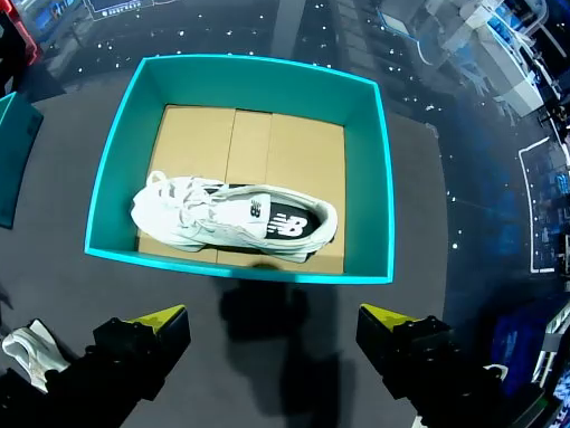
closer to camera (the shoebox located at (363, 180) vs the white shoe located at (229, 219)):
The white shoe.
